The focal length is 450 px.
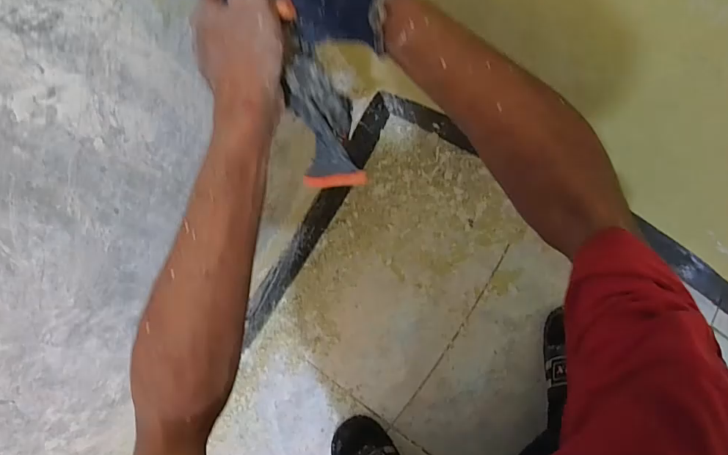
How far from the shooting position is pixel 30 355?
1.239 ft

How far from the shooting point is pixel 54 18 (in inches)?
9.94

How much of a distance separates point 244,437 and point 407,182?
538 mm

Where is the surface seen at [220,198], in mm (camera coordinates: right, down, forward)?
(-87, -18, 264)

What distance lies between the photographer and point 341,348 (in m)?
0.740

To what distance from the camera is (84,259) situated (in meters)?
0.387

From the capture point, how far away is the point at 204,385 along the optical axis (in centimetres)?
27.6

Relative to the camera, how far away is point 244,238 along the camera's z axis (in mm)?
283

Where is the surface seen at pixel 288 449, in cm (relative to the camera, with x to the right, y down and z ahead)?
(-10.6, 39.1, 71.8)

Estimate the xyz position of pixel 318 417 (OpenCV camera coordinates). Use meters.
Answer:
(-0.060, 0.323, 0.721)

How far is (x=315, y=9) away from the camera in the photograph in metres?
0.277

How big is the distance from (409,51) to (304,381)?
0.604 metres

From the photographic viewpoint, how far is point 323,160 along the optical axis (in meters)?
0.388

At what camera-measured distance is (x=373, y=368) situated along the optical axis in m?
0.716

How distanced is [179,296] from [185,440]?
102mm

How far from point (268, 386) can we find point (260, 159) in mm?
590
